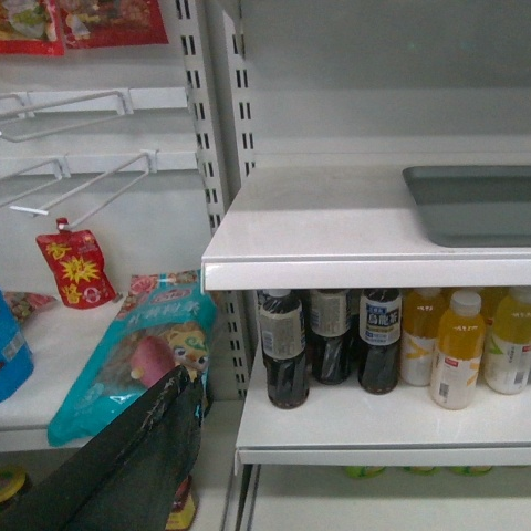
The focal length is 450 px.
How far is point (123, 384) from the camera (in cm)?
59.4
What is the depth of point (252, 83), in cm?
70.6
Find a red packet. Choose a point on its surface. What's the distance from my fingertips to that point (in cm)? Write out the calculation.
Where the fingertips would meet: pixel (372, 375), depth ≈ 10.0 cm
Red packet: pixel (76, 269), depth ≈ 79.7 cm
Forward = object depth - fingertip depth = 79.7 - 10.0 = 69.7 cm
Right of the fingertips ≈ -46.7 cm
Down from the fingertips ≈ -3.1 cm
Straight-line distance = √(forward² + right² + down²) = √(69.7² + (-46.7)² + (-3.1)²) = 84.0 cm
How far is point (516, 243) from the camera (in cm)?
47.8
